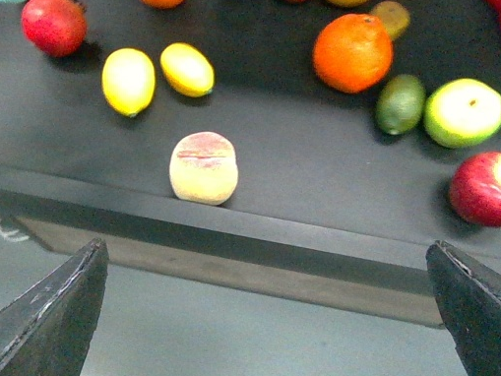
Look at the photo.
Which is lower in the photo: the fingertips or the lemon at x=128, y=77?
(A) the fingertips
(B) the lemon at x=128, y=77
(A) the fingertips
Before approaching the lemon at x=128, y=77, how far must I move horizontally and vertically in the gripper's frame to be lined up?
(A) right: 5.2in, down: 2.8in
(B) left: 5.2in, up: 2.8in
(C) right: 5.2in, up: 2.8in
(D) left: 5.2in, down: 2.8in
(D) left: 5.2in, down: 2.8in
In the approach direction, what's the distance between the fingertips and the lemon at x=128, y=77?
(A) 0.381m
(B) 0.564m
(A) 0.381m
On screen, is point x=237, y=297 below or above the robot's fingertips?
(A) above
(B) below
(B) below
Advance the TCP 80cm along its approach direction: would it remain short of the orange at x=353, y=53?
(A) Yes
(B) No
(B) No
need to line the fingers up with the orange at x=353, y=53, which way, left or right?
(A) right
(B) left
(A) right
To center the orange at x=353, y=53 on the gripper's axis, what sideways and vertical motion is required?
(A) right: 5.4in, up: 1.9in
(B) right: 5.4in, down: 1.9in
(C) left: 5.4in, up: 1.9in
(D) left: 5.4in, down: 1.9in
(B) right: 5.4in, down: 1.9in
